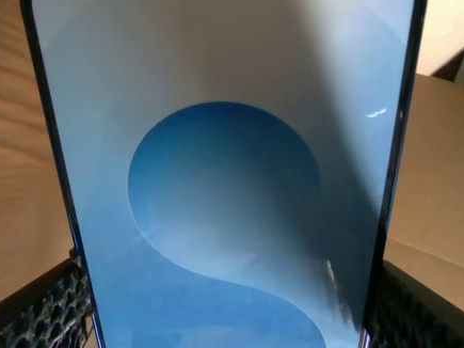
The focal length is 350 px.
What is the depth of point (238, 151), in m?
0.078
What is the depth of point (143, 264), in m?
0.088
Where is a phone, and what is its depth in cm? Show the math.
Location: (224, 70)
Edge pixels: (54, 155), (398, 155)
Apparent size = 398 − 54 = 344 px
True size ≈ 7.7 cm
Depth = focal length × true size / apparent size = 350 × 7.7 / 344 = 7.8 cm
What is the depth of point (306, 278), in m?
0.087
